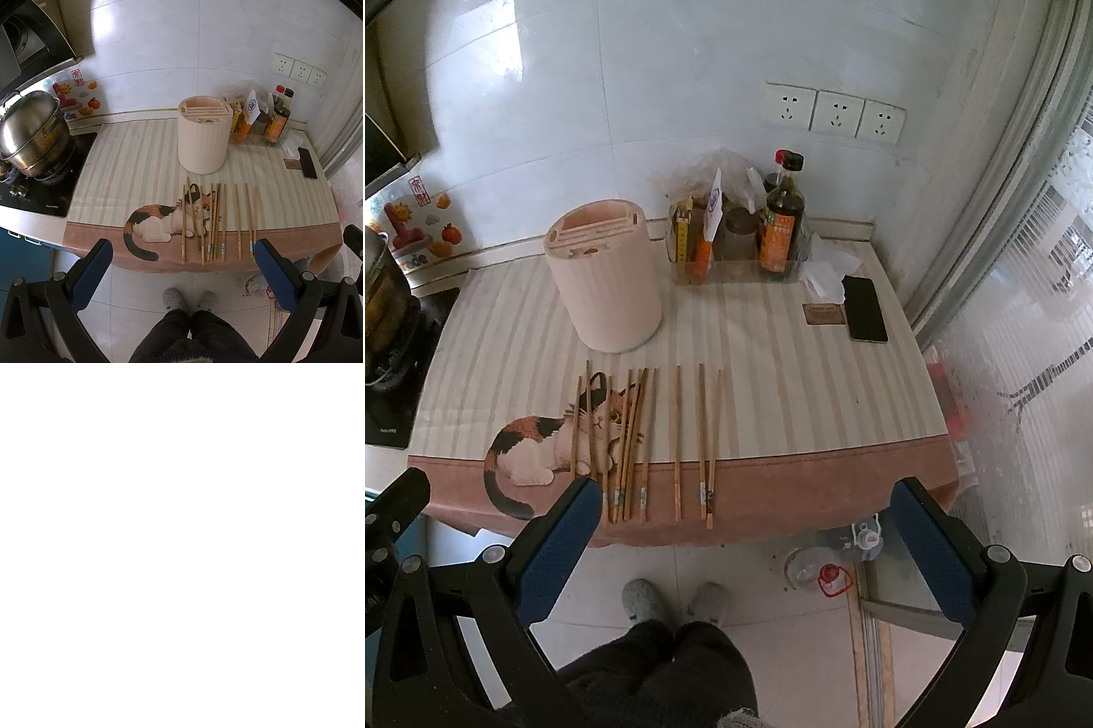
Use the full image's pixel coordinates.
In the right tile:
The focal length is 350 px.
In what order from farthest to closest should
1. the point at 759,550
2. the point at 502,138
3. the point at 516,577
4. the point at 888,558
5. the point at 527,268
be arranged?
1. the point at 759,550
2. the point at 888,558
3. the point at 527,268
4. the point at 502,138
5. the point at 516,577

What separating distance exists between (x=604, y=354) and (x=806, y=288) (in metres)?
0.398

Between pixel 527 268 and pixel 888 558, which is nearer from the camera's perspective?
pixel 527 268

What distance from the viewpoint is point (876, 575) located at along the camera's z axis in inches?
37.16

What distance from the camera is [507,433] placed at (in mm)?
482

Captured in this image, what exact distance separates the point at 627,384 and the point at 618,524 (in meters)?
0.218

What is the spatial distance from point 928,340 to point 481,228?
110.9 centimetres

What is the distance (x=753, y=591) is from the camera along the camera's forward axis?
1.020 m

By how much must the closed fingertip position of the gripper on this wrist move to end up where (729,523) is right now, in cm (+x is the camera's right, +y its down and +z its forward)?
(-0.9, 17.9, 31.7)

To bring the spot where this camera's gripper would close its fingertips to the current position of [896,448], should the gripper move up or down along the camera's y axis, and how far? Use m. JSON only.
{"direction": "down", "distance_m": 0.091}

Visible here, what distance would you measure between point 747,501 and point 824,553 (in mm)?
680

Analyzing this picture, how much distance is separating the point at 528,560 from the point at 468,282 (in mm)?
880

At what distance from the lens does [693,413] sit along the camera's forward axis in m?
0.516

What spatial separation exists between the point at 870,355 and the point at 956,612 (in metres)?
0.569

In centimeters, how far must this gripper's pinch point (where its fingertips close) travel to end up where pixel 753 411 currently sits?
39.6

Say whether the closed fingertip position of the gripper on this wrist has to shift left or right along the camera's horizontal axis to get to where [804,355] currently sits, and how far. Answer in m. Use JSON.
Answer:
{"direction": "right", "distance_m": 0.121}

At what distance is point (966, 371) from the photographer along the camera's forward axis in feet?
1.995

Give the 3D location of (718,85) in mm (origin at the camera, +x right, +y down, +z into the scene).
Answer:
(-25, -471, 443)

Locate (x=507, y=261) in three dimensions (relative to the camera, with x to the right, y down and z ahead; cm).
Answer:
(-54.6, -25.7, 69.6)

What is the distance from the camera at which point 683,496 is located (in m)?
0.449

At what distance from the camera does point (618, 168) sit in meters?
0.567

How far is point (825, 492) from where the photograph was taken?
458 millimetres

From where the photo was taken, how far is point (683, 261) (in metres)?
0.618

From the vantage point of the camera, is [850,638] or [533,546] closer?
[533,546]

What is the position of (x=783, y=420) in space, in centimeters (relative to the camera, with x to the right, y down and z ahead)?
(8.3, 8.4, 51.5)

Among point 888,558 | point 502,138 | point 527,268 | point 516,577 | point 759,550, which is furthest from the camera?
point 759,550

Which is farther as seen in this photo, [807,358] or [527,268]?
[527,268]
